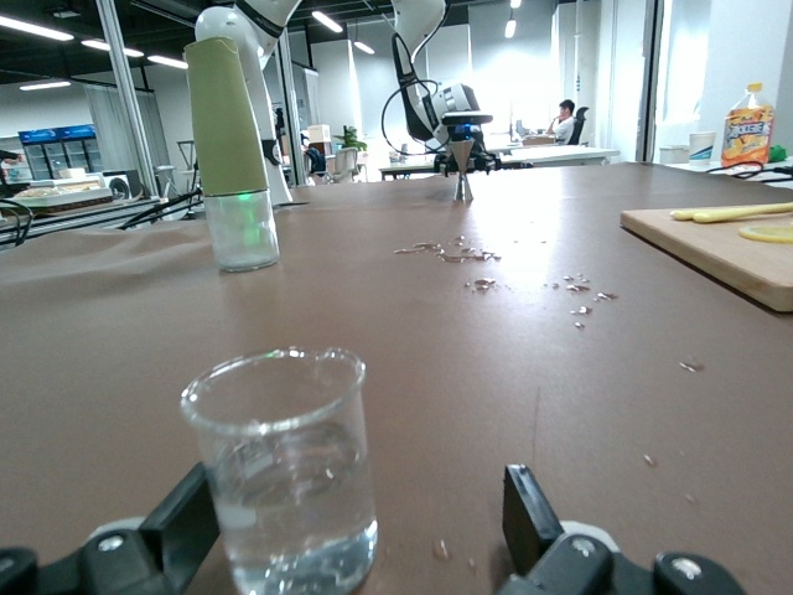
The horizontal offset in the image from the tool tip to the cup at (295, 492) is 0.016 m left.
